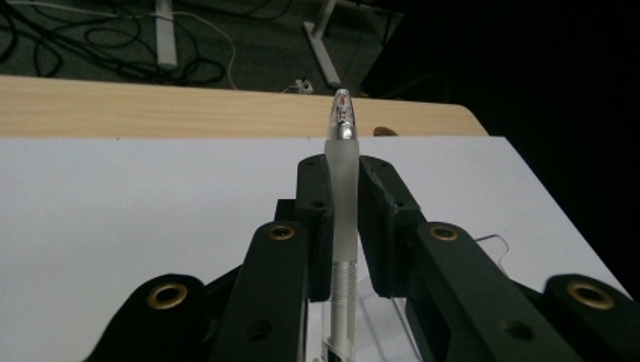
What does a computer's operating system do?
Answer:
It manages the computer's hardware and lets other programs run.
How far does the surface at column 464, row 95 lie from the point of view of this shot? (Unit: cm) A rough figure will do. Digits only.
Answer:
125
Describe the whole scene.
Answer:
A black two-fingered gripper holds a clear pen with a frosted grip over a white surface on a light wooden table. Beyond the table, dark and light cables lie on the floor near pale metal legs. The right side of the view is mostly dark.
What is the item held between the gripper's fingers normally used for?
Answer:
Writing
depth from camera for the pen @ column 343, row 227
(Unit: cm) A rough figure will do. Digits only.
Answer:
10
Tell me the distance from the camera to the surface at column 426, row 121. (Unit: cm) A rough figure will do. Digits only.
Answer:
56
Say the depth of the surface at column 293, row 109. (Unit: cm) A rough figure will do. Digits only.
Answer:
45
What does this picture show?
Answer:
A black robotic gripper is holding a clear pen upright between its fingers above a white surface.
